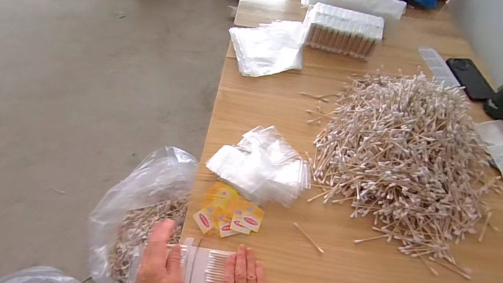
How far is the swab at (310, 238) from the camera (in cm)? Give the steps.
Edge pixels: (293, 222), (323, 253)
Real size ≈ 7.7 cm
Apparent size = sqrt((323 - 293)^2 + (253 - 222)^2) = 43 px
Focal length ≈ 260 px
Depth = focal length * real size / apparent size = 260 * 7.7 / 43 = 46.6 cm
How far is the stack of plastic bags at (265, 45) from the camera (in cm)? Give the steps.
Edge pixels: (228, 32), (303, 32)
Real size ≈ 20.4 cm
Apparent size = 303 - 228 = 75 px
Depth = focal length * real size / apparent size = 260 * 20.4 / 75 = 70.7 cm
